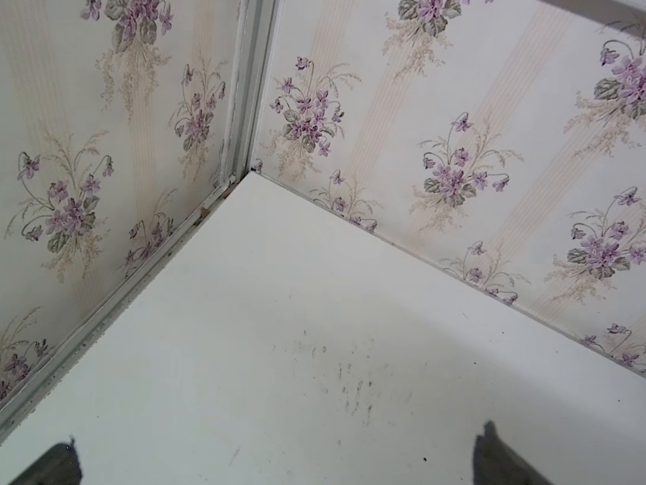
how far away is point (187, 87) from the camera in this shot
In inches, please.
18.1 in
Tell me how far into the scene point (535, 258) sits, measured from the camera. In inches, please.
24.1 in
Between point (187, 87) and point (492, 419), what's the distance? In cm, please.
51.5 cm
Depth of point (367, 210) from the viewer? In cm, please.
65.8 cm
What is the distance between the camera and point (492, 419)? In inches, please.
19.7 in
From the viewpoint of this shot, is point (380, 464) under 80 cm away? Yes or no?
yes
